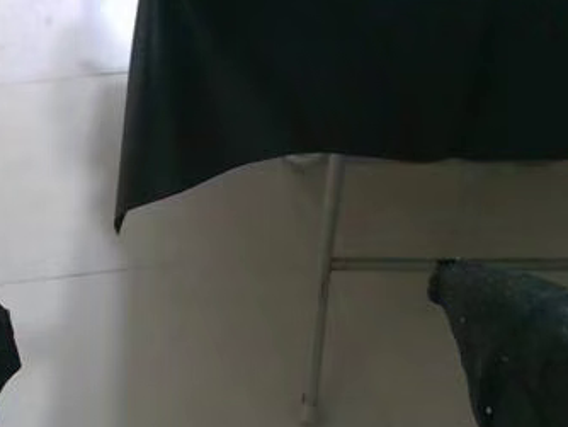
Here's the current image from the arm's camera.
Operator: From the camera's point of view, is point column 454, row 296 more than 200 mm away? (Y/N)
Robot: N.
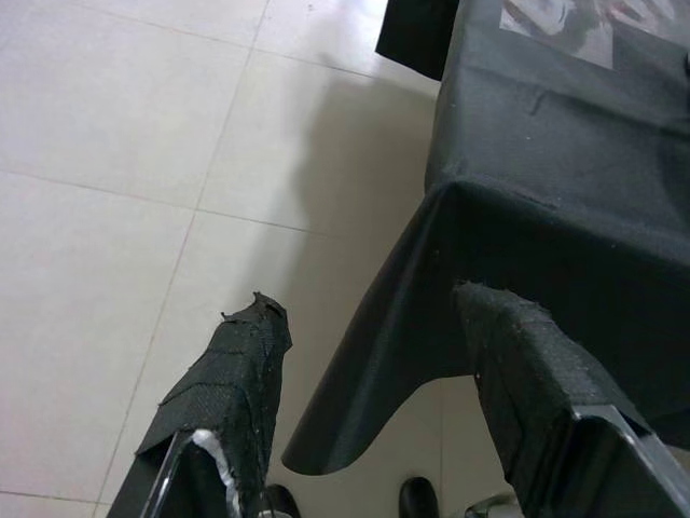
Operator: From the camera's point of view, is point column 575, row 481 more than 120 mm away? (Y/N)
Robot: N.
